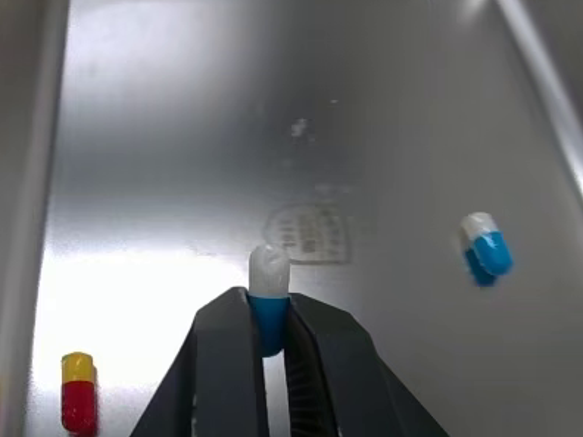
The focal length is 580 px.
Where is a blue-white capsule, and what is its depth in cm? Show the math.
Position in the image: (483, 242)
Edges: (466, 255), (503, 239)
Size in the image = √((503 - 466)² + (255 - 239)²) = 40 px
Physical size ≈ 1.1 cm
Distance from the camera = focal length · physical size / size in the image = 580 · 1.1 / 40 = 15.9 cm
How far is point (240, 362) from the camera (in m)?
0.072
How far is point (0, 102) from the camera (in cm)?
16.5
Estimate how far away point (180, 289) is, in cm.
15.6
